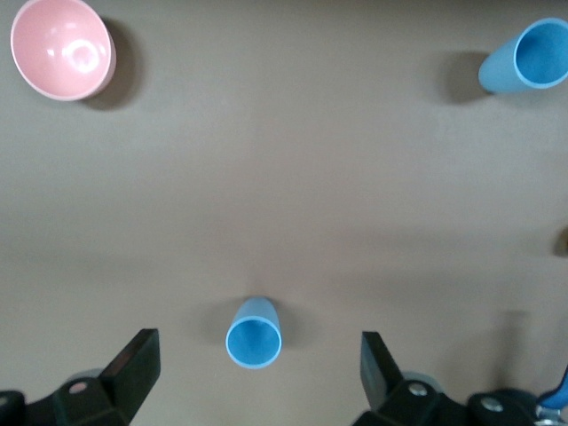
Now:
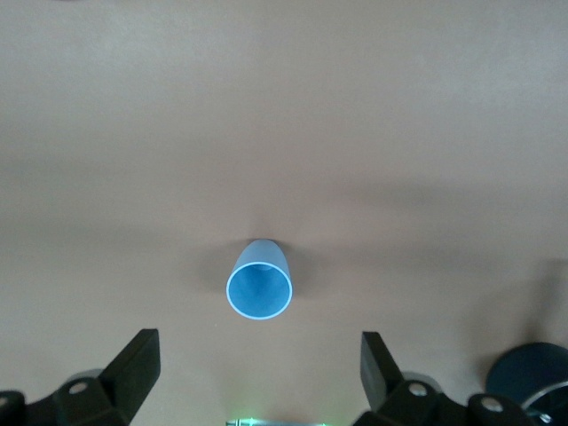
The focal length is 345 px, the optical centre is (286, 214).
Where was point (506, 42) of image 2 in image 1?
[447, 136]
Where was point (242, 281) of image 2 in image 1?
[239, 335]
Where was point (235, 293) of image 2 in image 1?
[233, 344]
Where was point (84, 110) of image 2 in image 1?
[111, 191]
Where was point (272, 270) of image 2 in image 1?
[265, 325]
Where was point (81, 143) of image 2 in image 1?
[106, 217]
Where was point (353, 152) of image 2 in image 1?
[331, 222]
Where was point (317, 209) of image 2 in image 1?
[303, 270]
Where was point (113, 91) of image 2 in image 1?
[135, 176]
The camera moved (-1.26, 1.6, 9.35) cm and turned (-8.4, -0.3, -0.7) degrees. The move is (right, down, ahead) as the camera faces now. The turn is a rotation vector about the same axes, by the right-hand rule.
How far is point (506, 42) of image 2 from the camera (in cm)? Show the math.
In image 1: (447, 136)
Lens distortion: small
Without the rotation = (447, 136) rotated by (8.4, 0.3, 0.7) degrees = (458, 82)
Disparity in x = 458 − 506 = -48 px
Pixels from centre = 458 − 286 = 172 px
Depth = (focal length × move right − pixels from centre × move ahead) ÷ disparity = (345 × (-1.26) − 172 × 9.35) ÷ (-48) = (-434.7 − 1608.2) ÷ (-48) = -2042.9 ÷ (-48) = 42.6 cm
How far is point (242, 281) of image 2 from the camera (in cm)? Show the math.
In image 1: (239, 335)
Lens distortion: small
Without the rotation = (239, 335) rotated by (8.4, 0.3, 0.7) degrees = (242, 280)
Disparity in y = 280 − 281 = -1 px, too small to triangulate
Depth ≈ 47.8 cm
